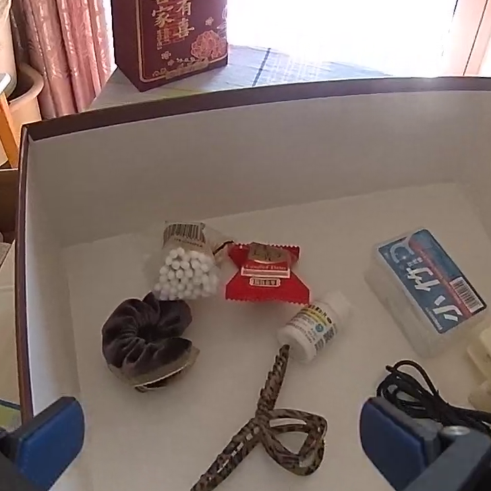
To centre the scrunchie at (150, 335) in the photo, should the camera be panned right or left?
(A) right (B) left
(B) left

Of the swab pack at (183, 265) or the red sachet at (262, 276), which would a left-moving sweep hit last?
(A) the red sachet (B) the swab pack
(B) the swab pack

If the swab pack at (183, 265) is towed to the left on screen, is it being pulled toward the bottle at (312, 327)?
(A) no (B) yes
(A) no

